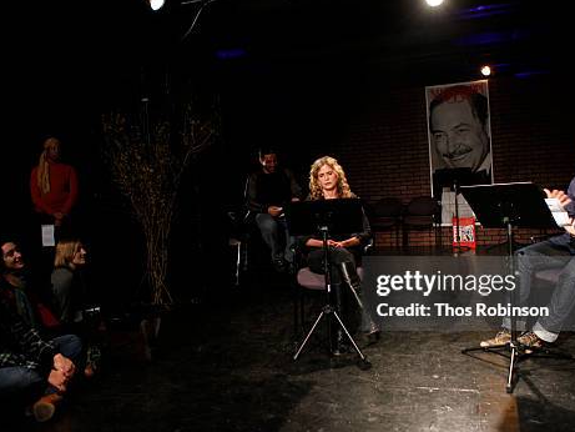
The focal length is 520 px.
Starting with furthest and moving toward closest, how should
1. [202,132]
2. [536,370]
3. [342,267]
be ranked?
[202,132], [342,267], [536,370]

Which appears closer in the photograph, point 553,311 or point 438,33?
point 553,311

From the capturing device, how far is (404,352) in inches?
143

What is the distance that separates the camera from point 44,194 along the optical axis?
4608 millimetres

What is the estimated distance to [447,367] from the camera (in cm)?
328

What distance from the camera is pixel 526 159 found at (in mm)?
7811

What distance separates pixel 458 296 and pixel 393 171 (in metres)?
3.77

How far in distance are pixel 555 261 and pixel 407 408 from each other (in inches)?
67.0

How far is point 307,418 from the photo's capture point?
8.68 feet

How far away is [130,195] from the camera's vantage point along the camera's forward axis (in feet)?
17.0

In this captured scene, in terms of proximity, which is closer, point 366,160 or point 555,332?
point 555,332

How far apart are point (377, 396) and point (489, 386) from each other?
65cm

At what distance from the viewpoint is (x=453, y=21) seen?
281 inches

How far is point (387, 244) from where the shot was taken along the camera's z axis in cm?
850

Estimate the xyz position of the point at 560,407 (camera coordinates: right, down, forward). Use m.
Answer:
(1.37, 0.96, 2.59)

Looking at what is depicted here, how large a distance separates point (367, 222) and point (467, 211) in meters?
4.60

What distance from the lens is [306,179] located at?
28.5ft

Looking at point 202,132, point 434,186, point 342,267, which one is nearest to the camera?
point 342,267

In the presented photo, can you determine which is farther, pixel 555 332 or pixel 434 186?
pixel 434 186

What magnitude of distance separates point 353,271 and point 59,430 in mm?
2102

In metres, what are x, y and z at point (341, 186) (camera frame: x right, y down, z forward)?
(0.43, -0.23, 4.10)

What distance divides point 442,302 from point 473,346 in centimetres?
125

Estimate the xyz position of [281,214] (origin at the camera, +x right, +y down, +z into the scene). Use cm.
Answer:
(-7, -2, 626)
